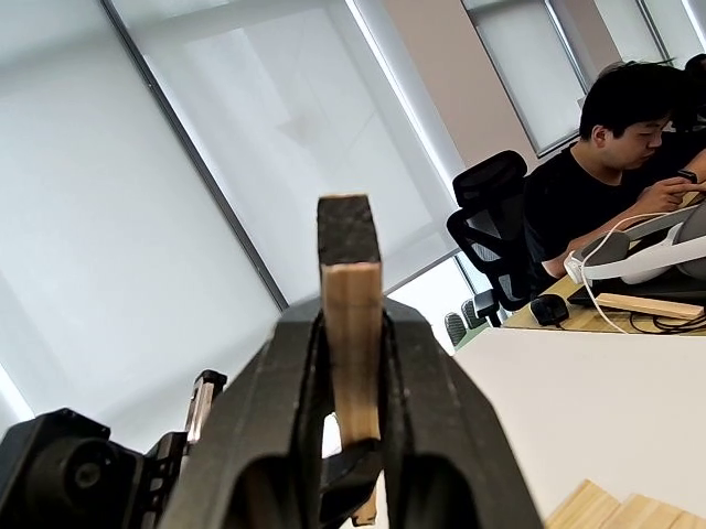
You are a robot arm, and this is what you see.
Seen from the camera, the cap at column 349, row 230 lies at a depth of 0.076 m.
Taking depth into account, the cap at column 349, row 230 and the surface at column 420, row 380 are 0.036 m apart.
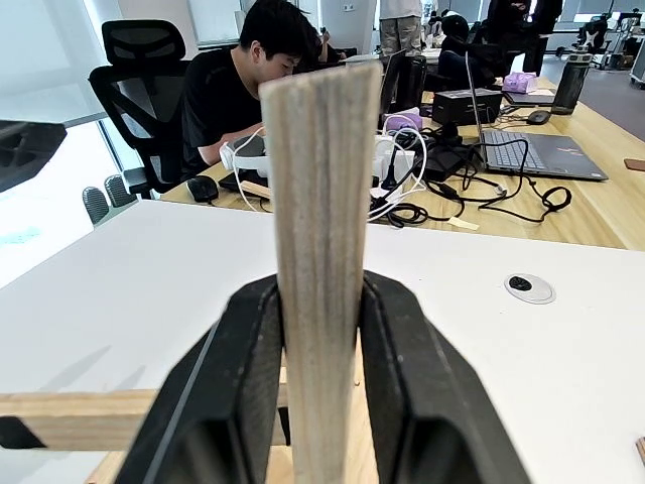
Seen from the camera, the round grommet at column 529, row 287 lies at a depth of 0.402 m.
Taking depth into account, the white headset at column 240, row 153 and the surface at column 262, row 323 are 0.657 m apart.
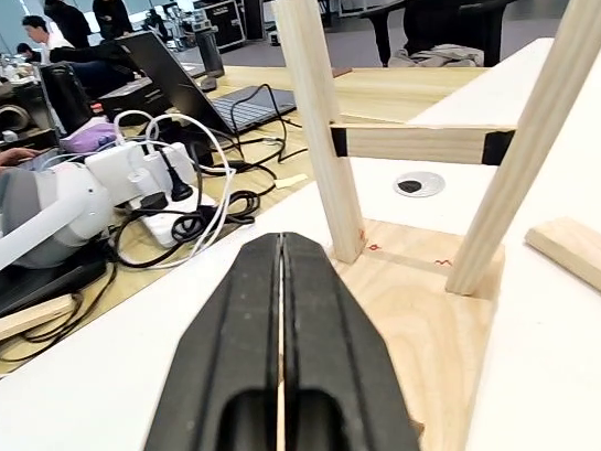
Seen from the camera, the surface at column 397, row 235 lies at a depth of 0.321 m.
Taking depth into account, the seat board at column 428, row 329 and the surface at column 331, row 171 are 0.128 m apart.
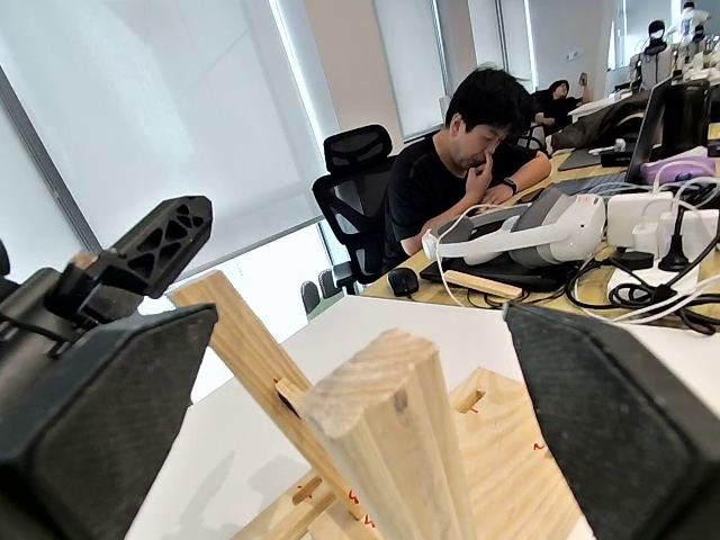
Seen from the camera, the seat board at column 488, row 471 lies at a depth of 0.267 m.
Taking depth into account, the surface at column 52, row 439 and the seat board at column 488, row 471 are 0.289 m apart.
